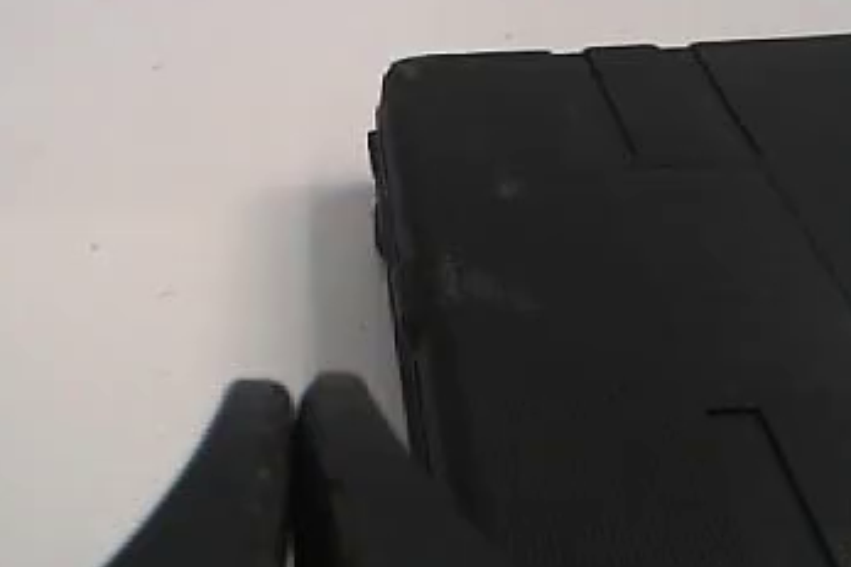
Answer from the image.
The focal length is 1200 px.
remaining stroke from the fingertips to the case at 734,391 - 6 inches
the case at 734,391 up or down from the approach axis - down
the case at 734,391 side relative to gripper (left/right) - right
